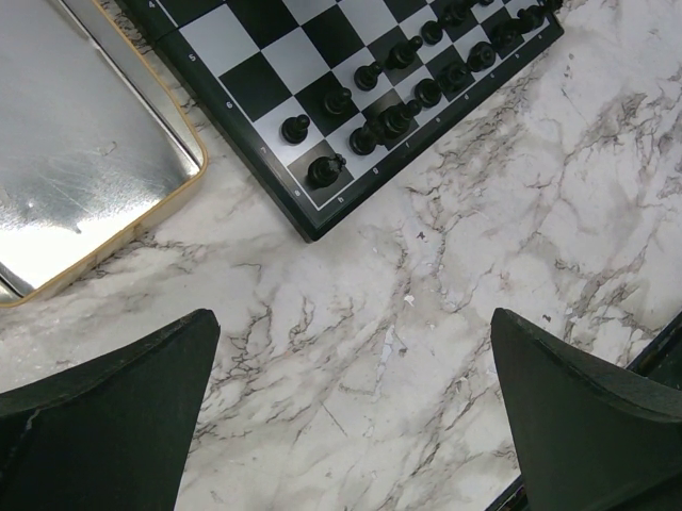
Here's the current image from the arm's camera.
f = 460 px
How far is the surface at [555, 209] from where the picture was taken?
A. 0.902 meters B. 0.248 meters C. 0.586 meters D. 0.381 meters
D. 0.381 meters
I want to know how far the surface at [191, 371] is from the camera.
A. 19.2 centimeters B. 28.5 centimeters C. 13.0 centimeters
C. 13.0 centimeters
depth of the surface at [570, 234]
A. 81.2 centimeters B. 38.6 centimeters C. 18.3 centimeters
B. 38.6 centimeters
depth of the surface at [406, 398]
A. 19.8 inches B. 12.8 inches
B. 12.8 inches
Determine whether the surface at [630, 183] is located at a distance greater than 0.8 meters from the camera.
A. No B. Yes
A. No
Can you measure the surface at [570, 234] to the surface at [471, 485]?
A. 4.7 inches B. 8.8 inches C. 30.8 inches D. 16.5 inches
B. 8.8 inches
